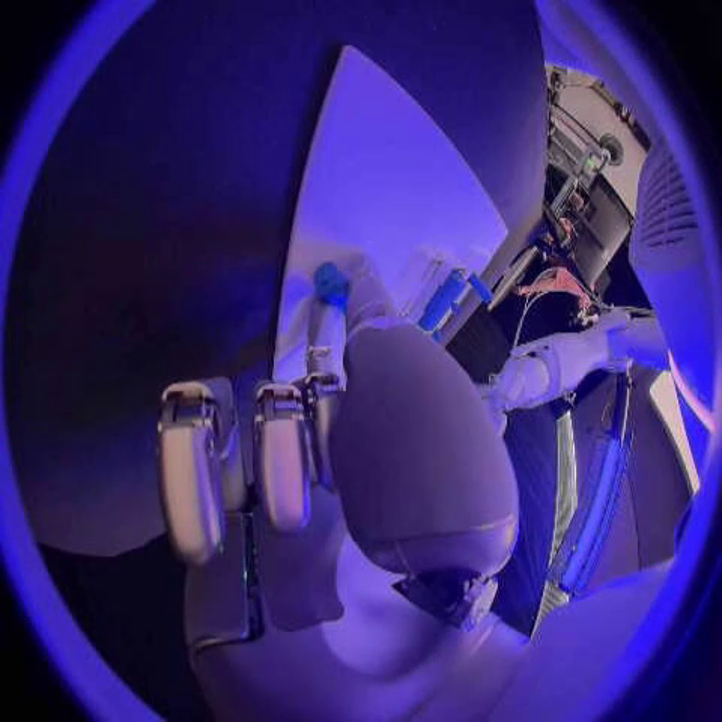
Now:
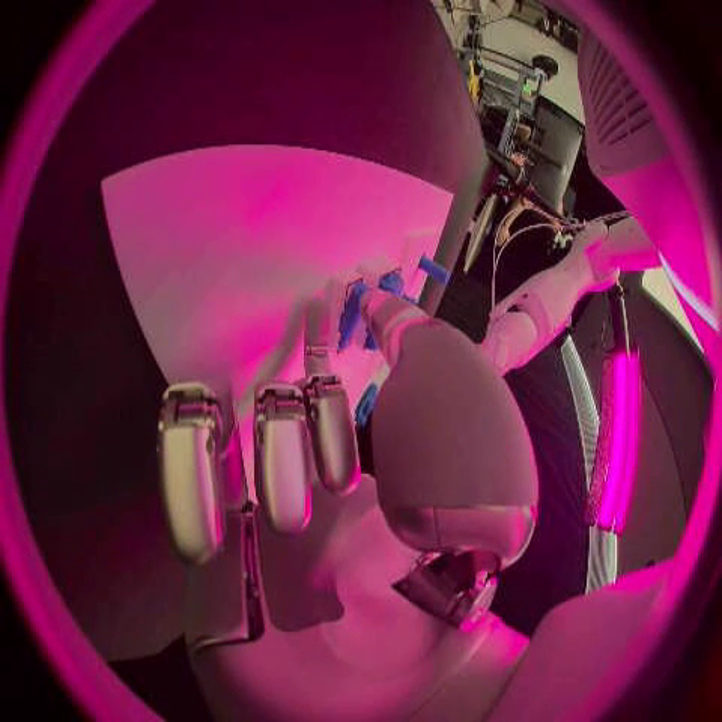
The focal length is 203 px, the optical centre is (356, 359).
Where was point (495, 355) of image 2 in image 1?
[509, 388]
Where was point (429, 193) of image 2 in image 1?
[494, 219]
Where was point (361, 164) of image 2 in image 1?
[469, 172]
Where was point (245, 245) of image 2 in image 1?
[392, 180]
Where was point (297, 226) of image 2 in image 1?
[422, 191]
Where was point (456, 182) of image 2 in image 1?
[513, 221]
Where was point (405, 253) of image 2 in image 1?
[463, 261]
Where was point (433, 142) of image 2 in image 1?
[512, 180]
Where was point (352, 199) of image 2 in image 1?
[455, 194]
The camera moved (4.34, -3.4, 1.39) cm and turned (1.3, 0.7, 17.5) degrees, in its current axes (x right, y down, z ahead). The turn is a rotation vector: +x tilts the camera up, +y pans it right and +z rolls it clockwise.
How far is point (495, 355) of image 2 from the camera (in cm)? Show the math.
Match in image 1: (509, 388)
Lens distortion: too large to triangulate
Depth ≈ 31.3 cm
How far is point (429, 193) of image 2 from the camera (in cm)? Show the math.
Match in image 1: (494, 219)
Lens distortion: too large to triangulate
Depth ≈ 20.2 cm
